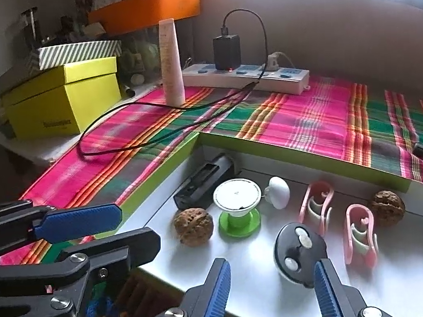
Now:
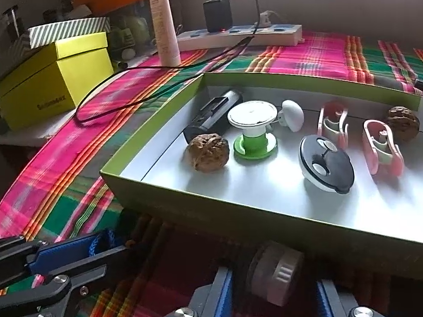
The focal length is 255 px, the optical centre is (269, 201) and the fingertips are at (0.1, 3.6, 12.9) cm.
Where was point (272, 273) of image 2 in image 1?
out of view
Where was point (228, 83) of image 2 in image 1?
[222, 146]
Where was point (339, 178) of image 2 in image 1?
[309, 274]
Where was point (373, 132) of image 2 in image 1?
[355, 219]
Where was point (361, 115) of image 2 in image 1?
[349, 192]
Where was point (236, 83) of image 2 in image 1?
[230, 147]
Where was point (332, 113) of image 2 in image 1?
[318, 193]
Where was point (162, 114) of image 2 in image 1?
[156, 175]
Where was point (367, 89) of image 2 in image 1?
[357, 169]
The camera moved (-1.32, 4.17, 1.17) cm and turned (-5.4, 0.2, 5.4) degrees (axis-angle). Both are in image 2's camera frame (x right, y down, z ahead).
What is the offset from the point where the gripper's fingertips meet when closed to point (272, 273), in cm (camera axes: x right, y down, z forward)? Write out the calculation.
Same point in image 1: out of view, so can't triangulate
Depth by eye ≈ 10.4 cm
Right of the camera = (x − centre x) × depth ÷ focal length = (272 − 269) × 10.4 ÷ 255 = 0.1 cm
Down from the camera = (y − centre y) × depth ÷ focal length = (273 − 201) × 10.4 ÷ 255 = 2.9 cm
Offset = (right, down, depth) − fingertips = (0.1, 2.9, 10.4) − (0.1, 3.6, 12.9) = (0.0, -0.7, -2.5) cm
Between the fingers? maybe
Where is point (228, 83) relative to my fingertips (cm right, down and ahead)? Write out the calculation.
Same point in image 1: (222, 146)
Lens distortion: too large to triangulate
Depth by eye ≈ 22.3 cm
Right of the camera ≈ -3.9 cm
Down from the camera ≈ -11.3 cm
Offset = (right, down, depth) − fingertips = (-3.9, -11.3, 22.3) − (0.1, 3.6, 12.9) = (-4.0, -14.9, 9.4) cm
Between the fingers? no
